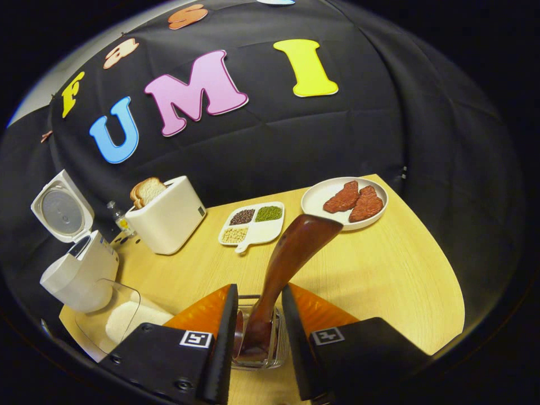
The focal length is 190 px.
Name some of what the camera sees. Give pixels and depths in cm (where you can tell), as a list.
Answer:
- toaster (168, 216): 42.0 cm
- plate (344, 198): 39.3 cm
- wire chopstick holder (258, 343)
- wooden spoon (289, 261): 11.4 cm
- clear rice container (120, 320)

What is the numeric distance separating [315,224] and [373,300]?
7.86 inches

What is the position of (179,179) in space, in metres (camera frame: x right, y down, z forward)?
(-0.270, -0.081, 0.490)

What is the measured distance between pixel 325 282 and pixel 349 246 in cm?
8.7

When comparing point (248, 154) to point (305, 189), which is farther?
point (248, 154)

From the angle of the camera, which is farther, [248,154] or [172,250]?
[248,154]

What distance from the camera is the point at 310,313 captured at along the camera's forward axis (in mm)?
88

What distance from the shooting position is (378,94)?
46.2 cm

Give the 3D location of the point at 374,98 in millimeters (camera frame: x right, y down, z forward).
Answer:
(399, -435, 475)

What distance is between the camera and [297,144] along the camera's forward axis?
0.589 metres

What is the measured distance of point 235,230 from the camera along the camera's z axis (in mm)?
431

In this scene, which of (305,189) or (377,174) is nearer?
(305,189)

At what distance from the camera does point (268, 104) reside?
51.3 centimetres

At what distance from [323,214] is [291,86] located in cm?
47.3

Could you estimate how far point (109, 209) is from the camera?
0.529 meters

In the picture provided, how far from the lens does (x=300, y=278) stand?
265 millimetres

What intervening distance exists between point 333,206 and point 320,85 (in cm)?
46.5

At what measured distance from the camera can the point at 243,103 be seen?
511mm
